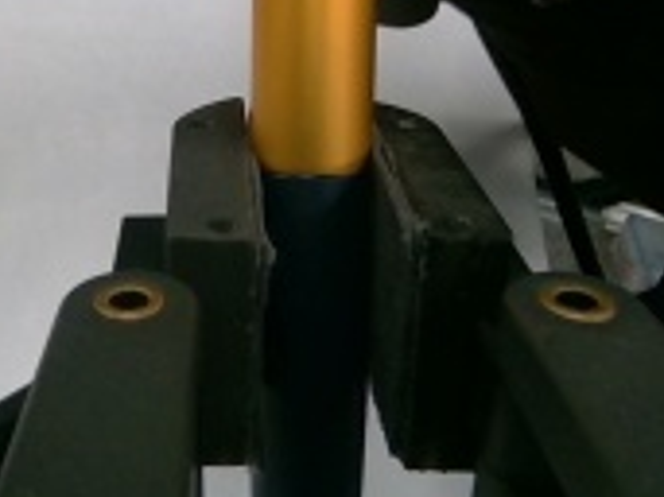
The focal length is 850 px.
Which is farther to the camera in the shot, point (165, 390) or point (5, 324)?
point (5, 324)

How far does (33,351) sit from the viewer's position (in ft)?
0.789

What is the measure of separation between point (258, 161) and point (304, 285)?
1.5 centimetres

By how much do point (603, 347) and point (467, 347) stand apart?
0.015 m

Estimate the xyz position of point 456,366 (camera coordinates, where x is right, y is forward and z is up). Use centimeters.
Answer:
(1.2, 8.5, -1.1)

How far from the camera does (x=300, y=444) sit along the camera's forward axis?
0.098 meters

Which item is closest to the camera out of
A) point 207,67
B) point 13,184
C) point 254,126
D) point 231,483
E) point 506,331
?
point 506,331

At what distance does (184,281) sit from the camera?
79mm

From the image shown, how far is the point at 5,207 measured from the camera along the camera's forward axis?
0.888 ft

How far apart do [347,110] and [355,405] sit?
0.033 meters

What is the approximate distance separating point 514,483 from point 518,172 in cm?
29.8

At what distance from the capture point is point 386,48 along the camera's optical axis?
39.9 centimetres

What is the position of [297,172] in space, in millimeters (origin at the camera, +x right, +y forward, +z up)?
(-4, 94, 9)

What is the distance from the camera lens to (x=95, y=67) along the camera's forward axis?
1.081 feet

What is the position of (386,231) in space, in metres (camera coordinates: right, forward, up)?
(0.005, 0.090, 0.002)

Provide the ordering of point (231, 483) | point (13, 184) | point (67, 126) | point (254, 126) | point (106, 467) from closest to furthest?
point (106, 467) < point (254, 126) < point (231, 483) < point (13, 184) < point (67, 126)

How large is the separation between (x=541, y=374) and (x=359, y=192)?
0.108ft

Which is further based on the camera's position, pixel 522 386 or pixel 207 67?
pixel 207 67

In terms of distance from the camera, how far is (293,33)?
0.308 feet

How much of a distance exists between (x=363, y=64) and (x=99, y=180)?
0.213m

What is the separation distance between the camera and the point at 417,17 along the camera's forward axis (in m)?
0.236

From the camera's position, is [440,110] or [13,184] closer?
[13,184]

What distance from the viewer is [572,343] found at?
0.239ft
